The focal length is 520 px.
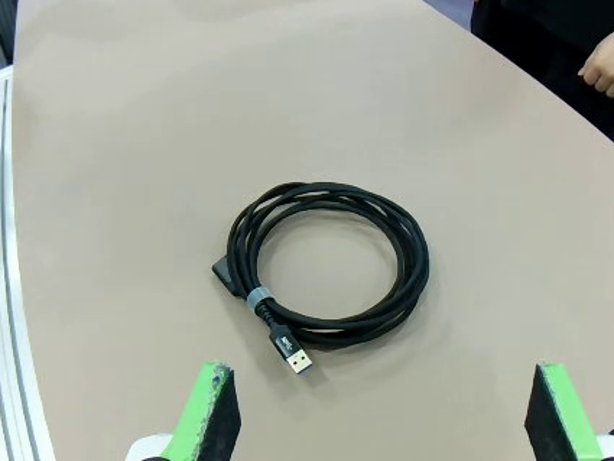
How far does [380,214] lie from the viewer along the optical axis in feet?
1.360

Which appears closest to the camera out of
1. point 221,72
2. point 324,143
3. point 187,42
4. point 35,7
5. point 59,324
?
point 59,324

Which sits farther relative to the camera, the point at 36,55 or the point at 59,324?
the point at 36,55

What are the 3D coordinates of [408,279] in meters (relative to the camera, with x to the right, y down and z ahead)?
(0.073, 0.035, 0.372)

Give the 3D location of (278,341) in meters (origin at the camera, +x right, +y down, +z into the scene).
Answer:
(-0.019, 0.071, 0.331)

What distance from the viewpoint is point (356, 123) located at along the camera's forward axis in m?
0.521

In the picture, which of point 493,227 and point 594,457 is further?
point 493,227

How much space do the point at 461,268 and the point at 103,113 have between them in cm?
42.2

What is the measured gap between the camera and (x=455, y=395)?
0.323 metres

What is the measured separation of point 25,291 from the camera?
0.393 meters

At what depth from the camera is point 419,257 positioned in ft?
1.230

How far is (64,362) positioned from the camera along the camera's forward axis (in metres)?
0.348

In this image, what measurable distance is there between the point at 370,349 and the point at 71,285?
0.244 metres

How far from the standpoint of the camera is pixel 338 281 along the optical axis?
39.0 cm

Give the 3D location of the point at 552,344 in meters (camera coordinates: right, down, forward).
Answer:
(0.179, 0.081, 0.345)

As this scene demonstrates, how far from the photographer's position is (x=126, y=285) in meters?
0.393

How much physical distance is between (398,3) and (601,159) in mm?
398

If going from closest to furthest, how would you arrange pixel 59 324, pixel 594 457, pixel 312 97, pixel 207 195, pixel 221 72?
pixel 594 457 → pixel 59 324 → pixel 207 195 → pixel 312 97 → pixel 221 72

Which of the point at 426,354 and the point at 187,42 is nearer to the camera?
the point at 426,354

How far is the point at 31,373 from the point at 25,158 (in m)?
0.232

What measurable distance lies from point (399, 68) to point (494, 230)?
26.4 cm

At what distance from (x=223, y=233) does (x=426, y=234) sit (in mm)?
167

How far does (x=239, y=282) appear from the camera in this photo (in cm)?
37.1
